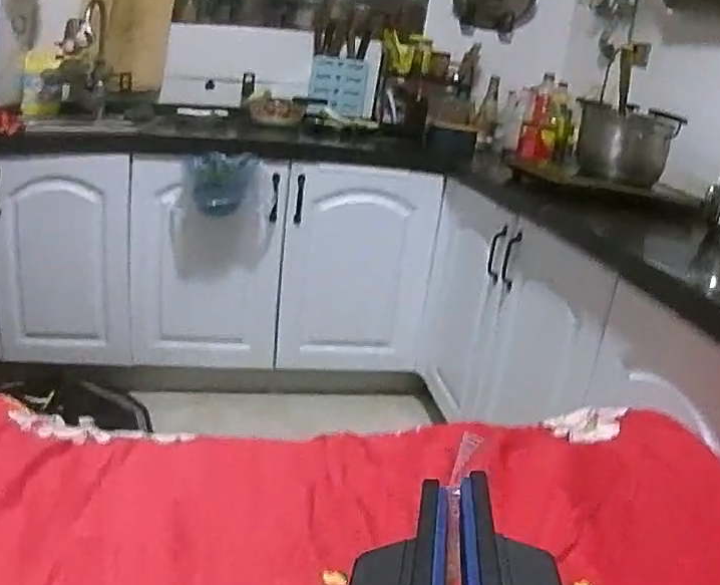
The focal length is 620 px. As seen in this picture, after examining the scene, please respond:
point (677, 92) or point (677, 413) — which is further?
point (677, 92)

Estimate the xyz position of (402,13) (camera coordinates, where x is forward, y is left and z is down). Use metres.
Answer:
(1.991, -0.122, -0.970)

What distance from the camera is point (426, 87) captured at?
197.0 centimetres

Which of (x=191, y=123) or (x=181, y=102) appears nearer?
(x=191, y=123)

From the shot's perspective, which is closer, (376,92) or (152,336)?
(152,336)

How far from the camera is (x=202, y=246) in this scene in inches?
61.78

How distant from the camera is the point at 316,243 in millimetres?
1619

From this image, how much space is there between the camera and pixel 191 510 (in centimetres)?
44.6

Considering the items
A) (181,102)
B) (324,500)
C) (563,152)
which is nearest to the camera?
(324,500)

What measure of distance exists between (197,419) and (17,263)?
656 millimetres

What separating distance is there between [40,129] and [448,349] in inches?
48.04

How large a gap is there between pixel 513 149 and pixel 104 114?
1.298 m

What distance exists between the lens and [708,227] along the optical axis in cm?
111.9

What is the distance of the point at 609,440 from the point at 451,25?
177.0 centimetres

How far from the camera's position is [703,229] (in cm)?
113.4

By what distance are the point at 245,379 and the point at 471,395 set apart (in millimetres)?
675

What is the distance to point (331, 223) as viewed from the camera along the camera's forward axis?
5.270 ft

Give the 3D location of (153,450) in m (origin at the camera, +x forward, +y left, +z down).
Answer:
(0.516, 0.186, 0.135)

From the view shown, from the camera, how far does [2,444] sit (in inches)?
18.41

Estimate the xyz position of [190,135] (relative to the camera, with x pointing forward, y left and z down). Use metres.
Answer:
(1.474, 0.429, -0.392)

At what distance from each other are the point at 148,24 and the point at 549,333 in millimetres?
1609

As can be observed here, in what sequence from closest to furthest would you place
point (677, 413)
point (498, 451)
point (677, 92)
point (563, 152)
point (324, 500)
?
point (324, 500) < point (498, 451) < point (677, 413) < point (677, 92) < point (563, 152)

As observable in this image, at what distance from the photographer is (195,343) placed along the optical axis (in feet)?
5.481
